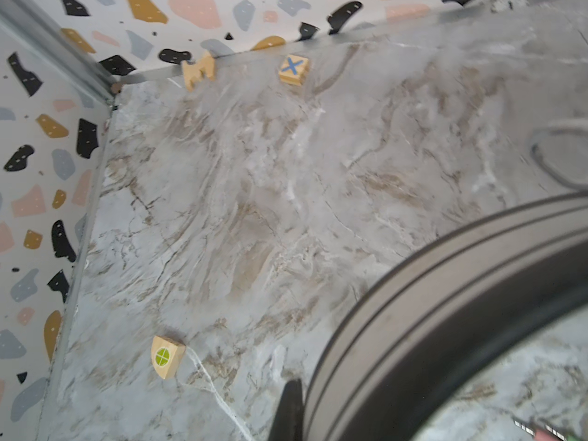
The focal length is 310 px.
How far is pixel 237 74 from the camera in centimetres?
42.9

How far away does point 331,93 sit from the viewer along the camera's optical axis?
377 mm

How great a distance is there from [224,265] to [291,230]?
3.22 inches

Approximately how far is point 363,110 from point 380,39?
0.097 metres

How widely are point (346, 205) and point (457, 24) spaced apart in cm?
24.6

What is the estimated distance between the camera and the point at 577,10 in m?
0.319

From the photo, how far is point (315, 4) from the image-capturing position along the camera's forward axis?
1.299 feet

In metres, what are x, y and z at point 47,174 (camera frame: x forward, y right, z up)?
(0.446, -0.325, 0.057)

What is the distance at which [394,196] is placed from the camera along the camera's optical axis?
0.316 meters

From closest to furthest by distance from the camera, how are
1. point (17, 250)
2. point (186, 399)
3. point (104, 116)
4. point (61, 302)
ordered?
point (186, 399)
point (17, 250)
point (61, 302)
point (104, 116)

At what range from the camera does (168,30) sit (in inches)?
17.30

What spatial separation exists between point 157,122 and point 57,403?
0.326m

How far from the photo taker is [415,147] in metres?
0.325

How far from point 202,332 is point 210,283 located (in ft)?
0.152

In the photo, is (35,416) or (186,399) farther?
(35,416)

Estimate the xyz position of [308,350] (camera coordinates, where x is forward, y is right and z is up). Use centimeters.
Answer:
(29.5, 1.5, -11.5)

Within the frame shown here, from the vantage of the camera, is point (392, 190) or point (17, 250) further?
point (17, 250)

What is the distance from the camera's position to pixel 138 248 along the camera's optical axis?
38.8cm

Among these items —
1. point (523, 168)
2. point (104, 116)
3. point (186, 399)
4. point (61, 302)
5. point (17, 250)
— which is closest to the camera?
point (523, 168)

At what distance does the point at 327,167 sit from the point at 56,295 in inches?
15.54

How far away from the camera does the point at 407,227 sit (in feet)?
0.991

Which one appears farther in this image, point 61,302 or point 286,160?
point 61,302

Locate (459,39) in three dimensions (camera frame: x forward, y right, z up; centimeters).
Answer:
(35.0, 19.3, 19.6)
